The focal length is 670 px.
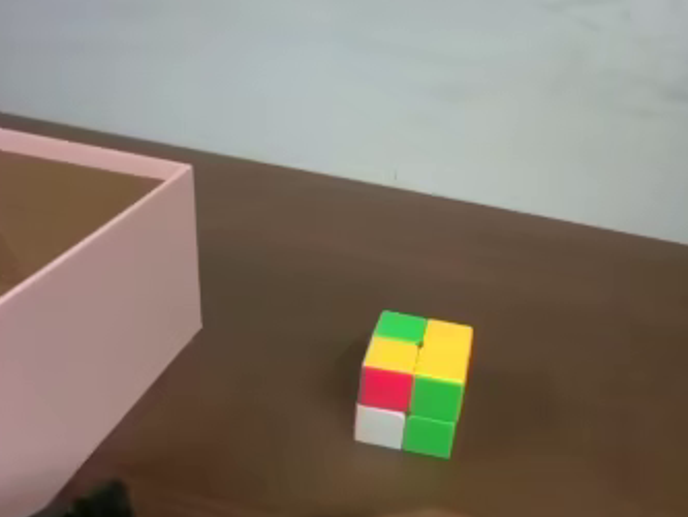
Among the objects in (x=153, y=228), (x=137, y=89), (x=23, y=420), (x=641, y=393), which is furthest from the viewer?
(x=137, y=89)

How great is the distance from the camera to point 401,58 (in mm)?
581

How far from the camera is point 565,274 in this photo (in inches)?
20.21

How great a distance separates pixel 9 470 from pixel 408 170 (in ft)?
1.410

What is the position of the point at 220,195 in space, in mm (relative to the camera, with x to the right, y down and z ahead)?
(-101, -53, 595)

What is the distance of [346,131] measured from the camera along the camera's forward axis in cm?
62.8

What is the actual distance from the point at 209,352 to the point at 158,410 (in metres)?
0.052

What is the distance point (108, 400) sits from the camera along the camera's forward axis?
1.116 feet

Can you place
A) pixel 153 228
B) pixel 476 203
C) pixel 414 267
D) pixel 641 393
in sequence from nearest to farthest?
pixel 153 228, pixel 641 393, pixel 414 267, pixel 476 203

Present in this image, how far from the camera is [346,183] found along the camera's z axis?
640mm

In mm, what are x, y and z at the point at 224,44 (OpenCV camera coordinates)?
(-103, -191, 627)

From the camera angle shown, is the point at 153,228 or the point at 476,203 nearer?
the point at 153,228

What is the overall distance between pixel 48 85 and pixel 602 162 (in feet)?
1.746

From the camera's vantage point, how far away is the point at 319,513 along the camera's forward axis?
1.002ft

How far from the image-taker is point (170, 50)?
64.5 centimetres

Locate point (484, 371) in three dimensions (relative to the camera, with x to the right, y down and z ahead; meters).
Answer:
(0.086, 0.069, 0.401)

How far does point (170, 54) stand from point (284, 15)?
119 millimetres

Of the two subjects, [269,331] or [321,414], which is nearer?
[321,414]

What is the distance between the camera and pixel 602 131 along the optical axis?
554 mm

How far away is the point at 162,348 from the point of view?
0.382m

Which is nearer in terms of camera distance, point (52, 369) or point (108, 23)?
point (52, 369)

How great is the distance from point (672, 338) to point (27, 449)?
0.386m

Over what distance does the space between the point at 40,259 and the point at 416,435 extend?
251 mm
